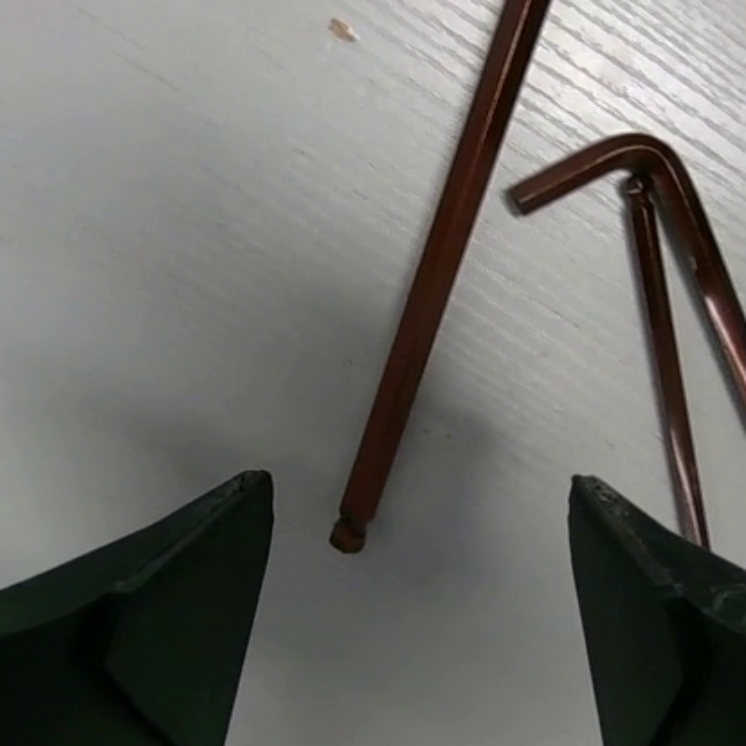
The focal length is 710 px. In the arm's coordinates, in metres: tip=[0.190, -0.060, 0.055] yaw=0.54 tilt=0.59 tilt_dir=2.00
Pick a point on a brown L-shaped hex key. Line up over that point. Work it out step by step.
Brown L-shaped hex key: pixel (658, 172)
Spot straight below the gripper: (412, 422)
Error right in the image ≈ 0.060 m
Error up in the image ≈ 0.065 m
Image right, in the arm's axes = (cos(yaw), sin(yaw)) = (cos(0.54), sin(0.54)) = (0.858, 0.514)
Image up, in the arm's axes = (-sin(yaw), cos(yaw)) = (-0.514, 0.858)
Move = error right * image right + error up * image up = 0.060 * (0.858, 0.514) + 0.065 * (-0.514, 0.858) = (0.018, 0.087) m
Goal = tip + move = (0.190, -0.060) + (0.018, 0.087) = (0.208, 0.027) m
Distance to move = sqrt(0.018^2 + 0.087^2) = 0.089 m
Lined up already (within 0.02 m)? 0.089 >= 0.02, so no
